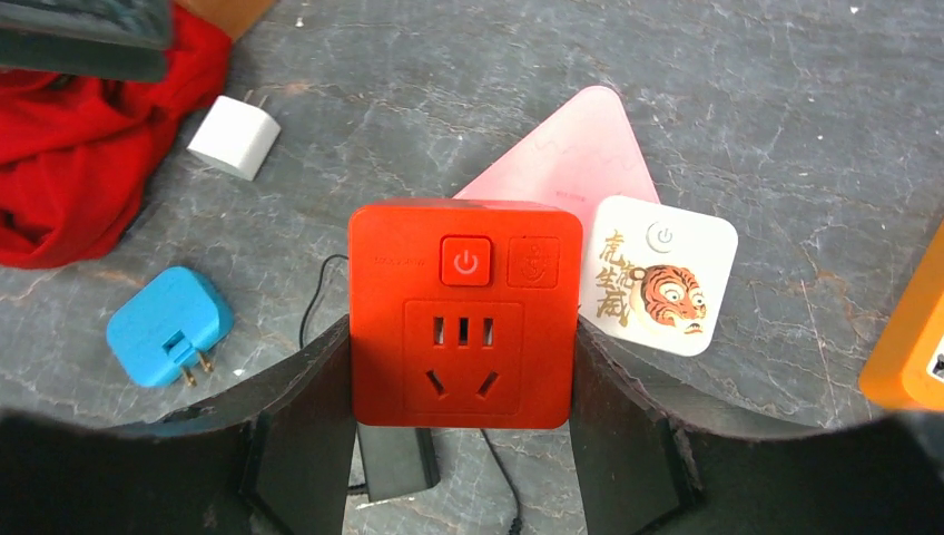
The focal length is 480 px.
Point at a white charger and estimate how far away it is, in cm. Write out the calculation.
Pixel: (230, 144)
Opposite edges: (217, 168), (252, 105)
Span in the image = sqrt((252 - 217)**2 + (168 - 105)**2) = 72 px
Actual span ~ 4.6 cm
Distance from the camera = focal length * actual span / span in the image = 480 * 4.6 / 72 = 30.7 cm
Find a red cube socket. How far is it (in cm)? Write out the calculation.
Pixel: (466, 264)
Opposite edges: (349, 311), (576, 315)
Span in the image = sqrt((576 - 349)**2 + (315 - 311)**2) = 227 px
Actual span ~ 5.8 cm
Distance from the camera = focal length * actual span / span in the image = 480 * 5.8 / 227 = 12.3 cm
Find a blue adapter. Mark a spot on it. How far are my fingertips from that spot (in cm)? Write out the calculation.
Where the fingertips would meet: at (464, 323), depth ~ 15.0 cm
Blue adapter: at (171, 322), depth ~ 28.9 cm
Forward = object depth - fingertip depth = 28.9 - 15.0 = 13.9 cm
Right of the fingertips ~ -17.9 cm
Down from the fingertips ~ 1.6 cm
Straight-line distance = sqrt(forward**2 + right**2 + down**2) = sqrt(13.9**2 + (-17.9)**2 + 1.6**2) = 22.7 cm
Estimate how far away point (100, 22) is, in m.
0.10
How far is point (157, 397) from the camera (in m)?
0.29
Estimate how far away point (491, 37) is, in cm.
33.6
